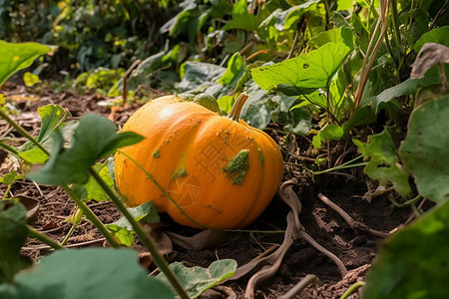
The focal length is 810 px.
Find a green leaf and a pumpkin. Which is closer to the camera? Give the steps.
Green leaf: pixel (82, 150), depth: about 92.0 cm
Pumpkin: pixel (199, 163), depth: about 133.9 cm
Depths: 92.0 < 133.9
Closer: green leaf
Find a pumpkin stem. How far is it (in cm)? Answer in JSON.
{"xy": [237, 107], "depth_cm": 143.9}
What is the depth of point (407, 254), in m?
0.83
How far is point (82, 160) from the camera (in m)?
0.93
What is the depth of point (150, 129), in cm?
137.0
